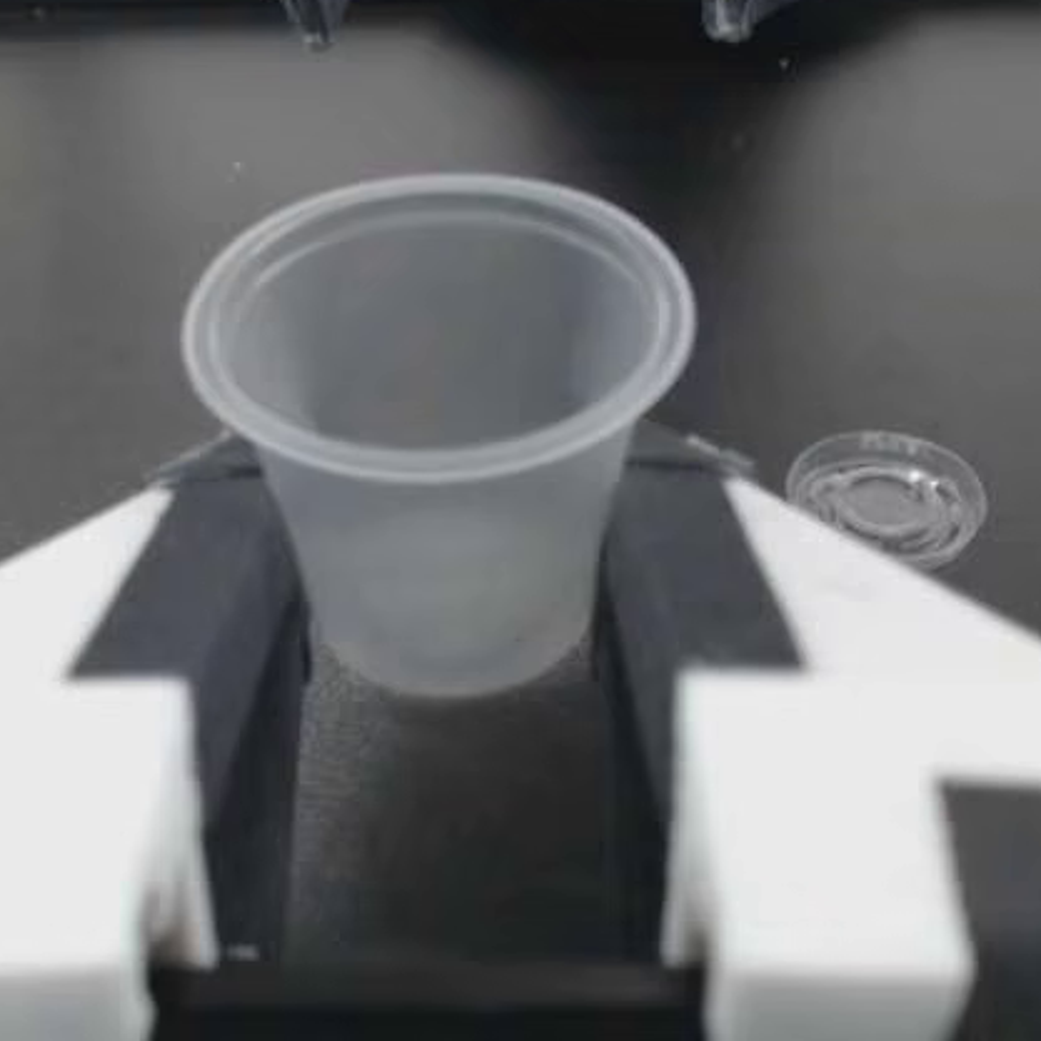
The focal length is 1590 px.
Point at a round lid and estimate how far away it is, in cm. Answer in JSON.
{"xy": [884, 498], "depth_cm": 35.9}
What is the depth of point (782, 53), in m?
0.540
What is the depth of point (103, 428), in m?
0.406
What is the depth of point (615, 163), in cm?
48.8
